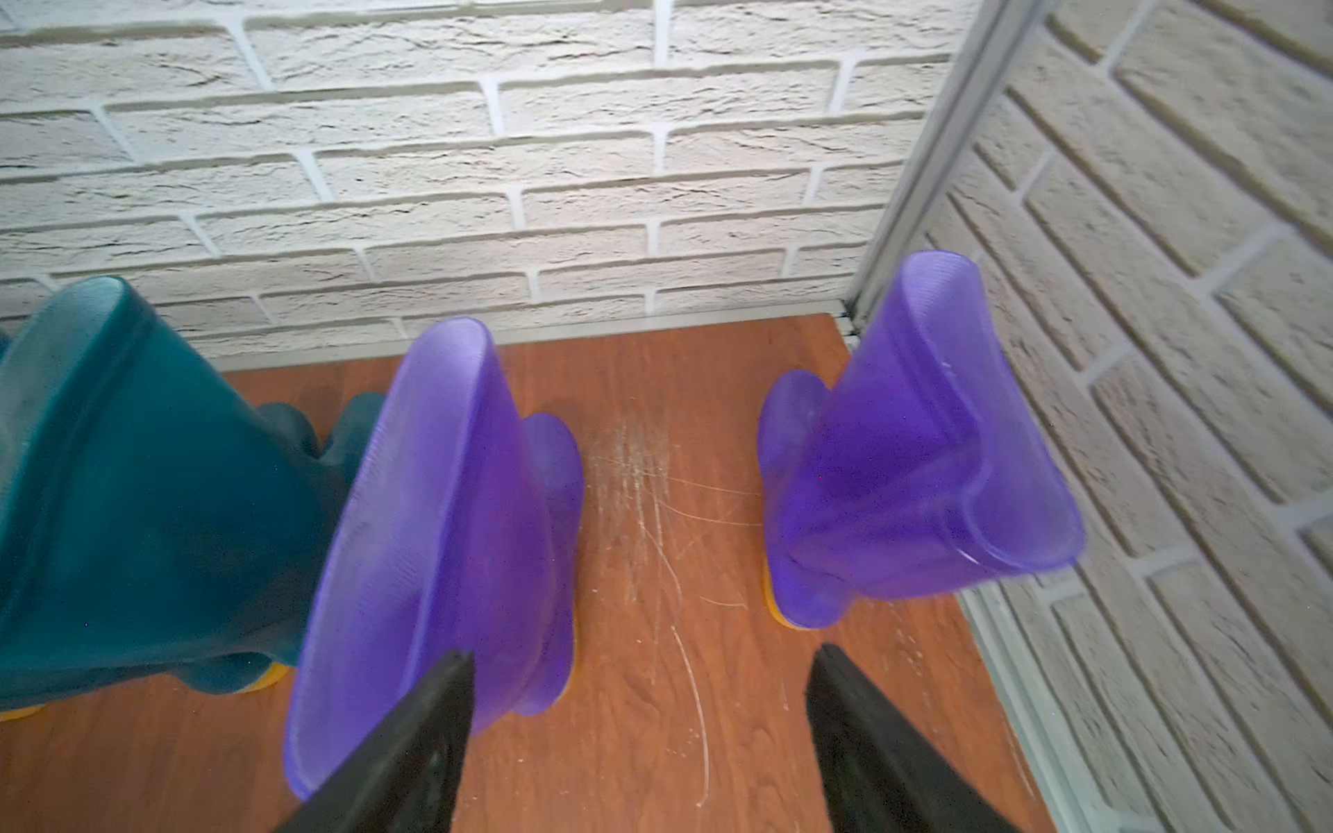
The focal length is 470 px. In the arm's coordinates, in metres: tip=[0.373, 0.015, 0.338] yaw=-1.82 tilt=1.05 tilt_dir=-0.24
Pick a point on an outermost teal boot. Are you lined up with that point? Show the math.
Outermost teal boot: at (173, 498)
Where the gripper would land, going straight down: (647, 725)
Offset right in the picture ≈ -0.261 m
Offset up in the picture ≈ 0.089 m
Picture right, in the arm's axes = (cos(yaw), sin(yaw)) = (cos(-1.82), sin(-1.82)) = (-0.247, -0.969)
Picture up, in the arm's axes = (-sin(yaw), cos(yaw)) = (0.969, -0.247)
Move = offset right × picture right + offset up × picture up = -0.261 × (-0.247, -0.969) + 0.089 × (0.969, -0.247) = (0.151, 0.231) m
Target = tip + move = (0.373, 0.015) + (0.151, 0.231) = (0.524, 0.246) m
Distance to move = √(0.151² + 0.231²) = 0.276 m
Lined up (within 0.02 m)? 0.276 ≥ 0.02, so no
